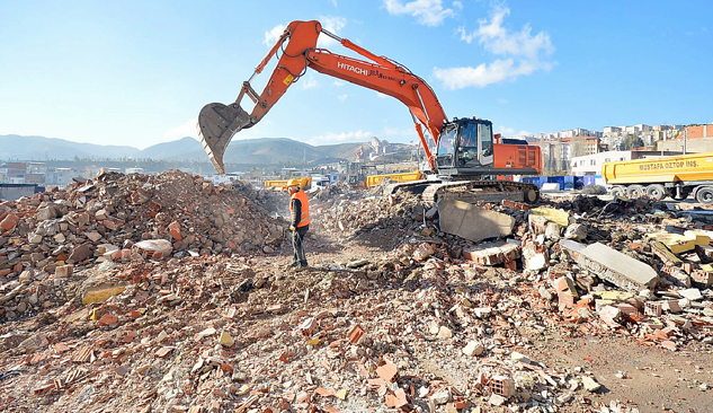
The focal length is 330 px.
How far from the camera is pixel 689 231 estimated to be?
5.42 metres

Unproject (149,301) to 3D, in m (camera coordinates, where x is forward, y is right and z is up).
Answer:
(4.59, -2.87, -1.32)

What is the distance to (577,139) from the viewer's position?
255ft

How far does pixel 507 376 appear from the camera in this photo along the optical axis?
2838 millimetres

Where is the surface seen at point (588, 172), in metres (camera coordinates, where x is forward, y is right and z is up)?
(49.78, 34.88, 5.16)

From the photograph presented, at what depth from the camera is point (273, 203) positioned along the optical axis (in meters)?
13.8

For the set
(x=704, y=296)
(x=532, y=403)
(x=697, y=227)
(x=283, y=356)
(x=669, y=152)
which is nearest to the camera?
(x=532, y=403)

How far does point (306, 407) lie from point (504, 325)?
8.17 feet

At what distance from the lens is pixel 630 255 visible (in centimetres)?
480

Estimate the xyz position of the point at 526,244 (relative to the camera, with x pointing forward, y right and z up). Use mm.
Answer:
(5629, 2891, -641)

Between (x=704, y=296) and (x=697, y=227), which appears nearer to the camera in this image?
(x=704, y=296)

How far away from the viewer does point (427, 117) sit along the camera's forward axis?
9.12m

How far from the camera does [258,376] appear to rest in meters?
2.87

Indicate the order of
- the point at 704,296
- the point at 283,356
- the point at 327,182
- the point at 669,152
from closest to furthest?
the point at 283,356, the point at 704,296, the point at 327,182, the point at 669,152

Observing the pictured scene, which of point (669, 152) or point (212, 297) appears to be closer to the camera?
point (212, 297)

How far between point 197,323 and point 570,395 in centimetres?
391

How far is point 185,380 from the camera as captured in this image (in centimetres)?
283

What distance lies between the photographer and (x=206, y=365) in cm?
296

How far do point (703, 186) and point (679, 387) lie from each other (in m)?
15.0

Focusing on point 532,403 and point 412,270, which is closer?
point 532,403

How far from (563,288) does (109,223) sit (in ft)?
26.2

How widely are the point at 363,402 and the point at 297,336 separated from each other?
45.9 inches

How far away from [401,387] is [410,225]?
503cm
